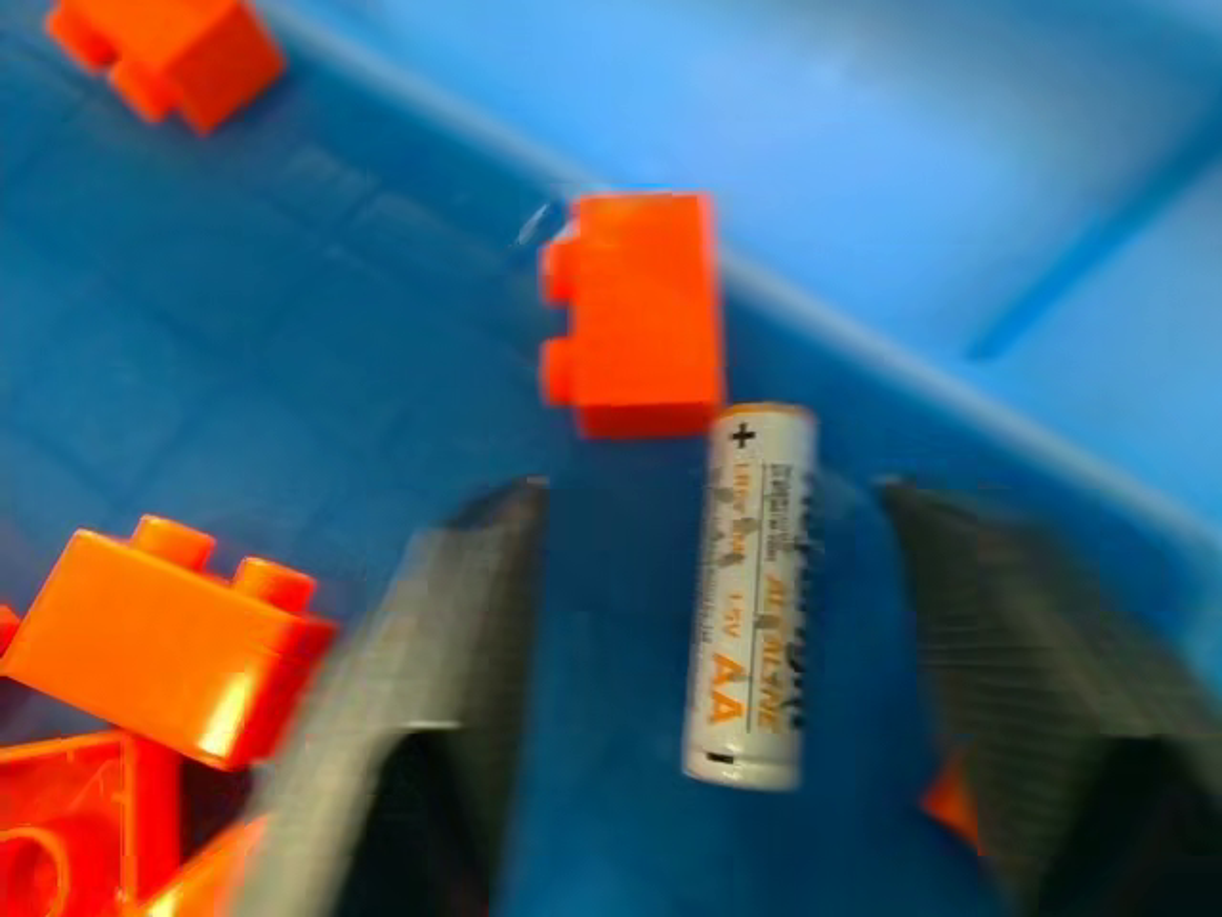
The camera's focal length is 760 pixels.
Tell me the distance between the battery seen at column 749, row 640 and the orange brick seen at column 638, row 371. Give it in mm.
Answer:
40
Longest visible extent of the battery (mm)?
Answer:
52
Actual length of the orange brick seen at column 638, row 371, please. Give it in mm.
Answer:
36
